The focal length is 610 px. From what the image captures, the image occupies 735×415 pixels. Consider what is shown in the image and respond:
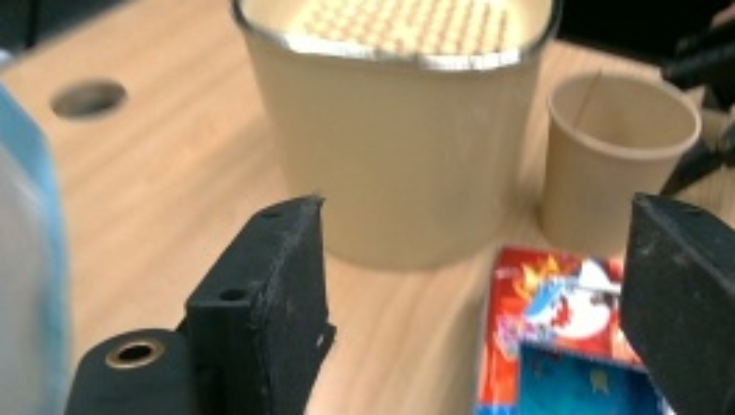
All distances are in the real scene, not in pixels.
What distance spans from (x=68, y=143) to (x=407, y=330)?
0.867ft

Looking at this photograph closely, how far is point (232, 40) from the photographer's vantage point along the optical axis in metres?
0.515

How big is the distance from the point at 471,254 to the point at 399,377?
86mm

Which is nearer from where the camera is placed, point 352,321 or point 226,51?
point 352,321

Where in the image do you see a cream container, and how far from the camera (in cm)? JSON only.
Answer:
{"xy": [402, 93], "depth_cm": 24.9}

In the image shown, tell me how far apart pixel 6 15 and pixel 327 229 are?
2047mm

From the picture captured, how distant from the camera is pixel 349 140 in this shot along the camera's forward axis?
0.896 ft

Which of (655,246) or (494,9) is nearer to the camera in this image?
(655,246)

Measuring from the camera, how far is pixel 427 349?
291mm

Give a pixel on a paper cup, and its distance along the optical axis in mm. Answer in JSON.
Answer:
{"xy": [616, 157], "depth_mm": 273}

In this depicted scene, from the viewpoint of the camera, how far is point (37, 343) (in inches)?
5.02

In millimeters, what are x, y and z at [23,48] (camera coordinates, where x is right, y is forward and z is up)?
(-953, 1841, 437)

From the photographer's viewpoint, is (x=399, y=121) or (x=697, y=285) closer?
(x=697, y=285)

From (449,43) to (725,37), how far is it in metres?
0.198

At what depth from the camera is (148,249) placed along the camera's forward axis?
0.346m

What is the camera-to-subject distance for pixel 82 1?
203.6cm

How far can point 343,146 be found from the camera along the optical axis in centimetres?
27.7

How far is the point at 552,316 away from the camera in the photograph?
25.2cm

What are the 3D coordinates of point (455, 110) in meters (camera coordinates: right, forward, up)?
(0.037, 0.254, 0.040)
